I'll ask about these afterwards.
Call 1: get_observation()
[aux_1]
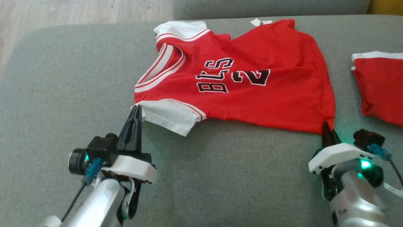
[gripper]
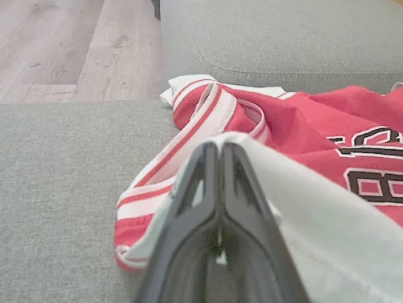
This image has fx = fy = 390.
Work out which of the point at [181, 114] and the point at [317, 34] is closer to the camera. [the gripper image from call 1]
That would be the point at [181, 114].

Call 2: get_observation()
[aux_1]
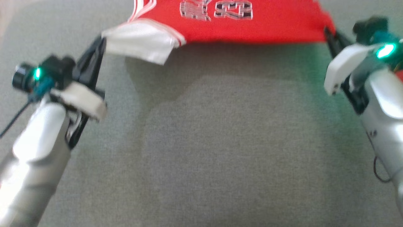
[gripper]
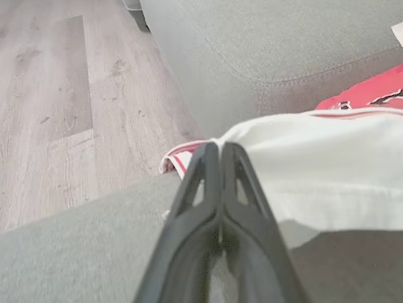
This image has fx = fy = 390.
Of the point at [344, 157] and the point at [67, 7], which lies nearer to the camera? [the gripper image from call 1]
Pretty sure it's the point at [344, 157].

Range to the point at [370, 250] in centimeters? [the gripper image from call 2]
About 22.8 cm from the camera.

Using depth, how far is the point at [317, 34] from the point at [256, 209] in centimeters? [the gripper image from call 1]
About 60.5 cm, straight-line.

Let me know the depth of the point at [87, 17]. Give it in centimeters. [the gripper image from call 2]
About 200.2 cm from the camera.

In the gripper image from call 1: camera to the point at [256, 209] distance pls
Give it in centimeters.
Estimated at 8.2 cm.

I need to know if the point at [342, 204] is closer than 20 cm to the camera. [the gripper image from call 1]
Yes.

